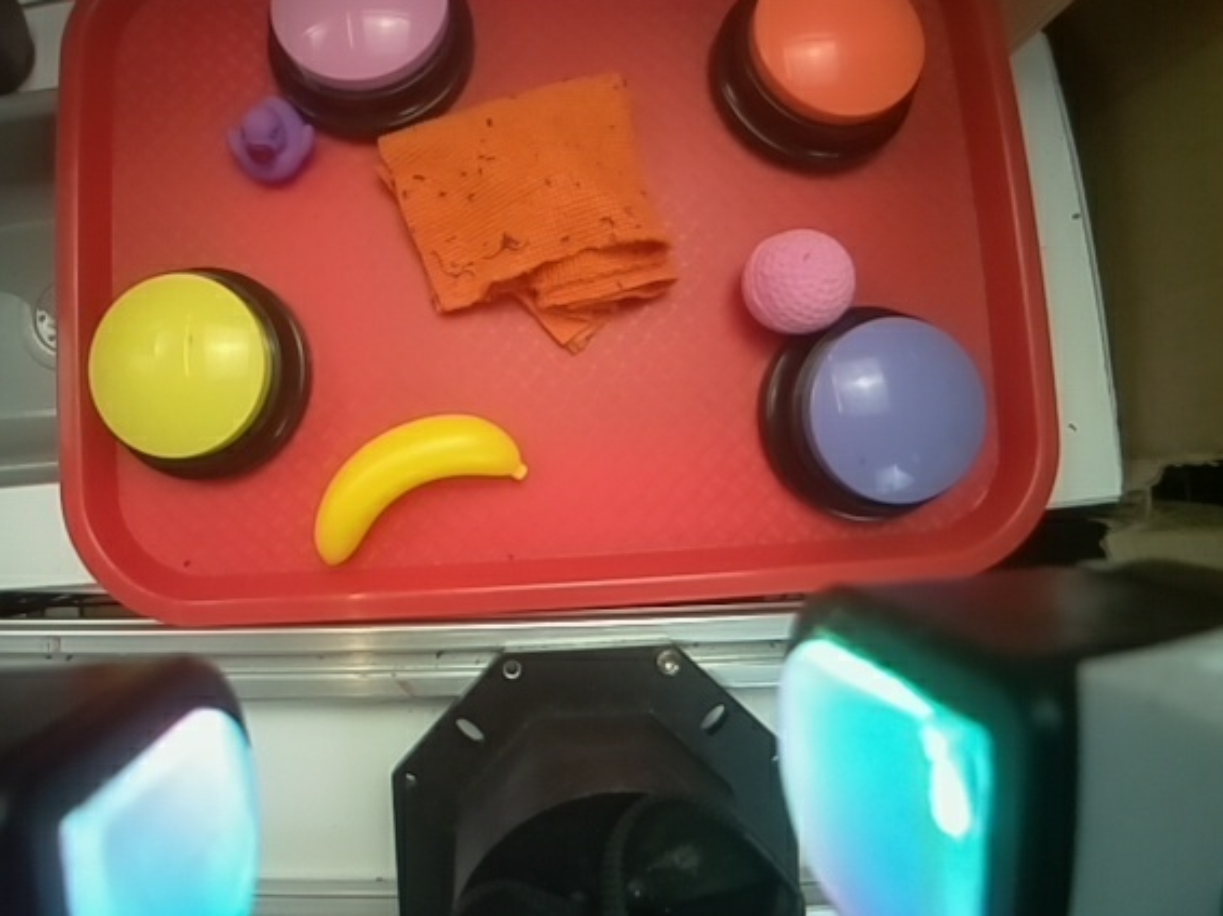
**With pixel x increasing to the right, is the banana at 428,448's x-coordinate minus the image centre's x negative or positive?**
negative

**Looking through the camera, which side of the banana at 428,448 does the yellow button at 180,370 sit on, right or left?**
left

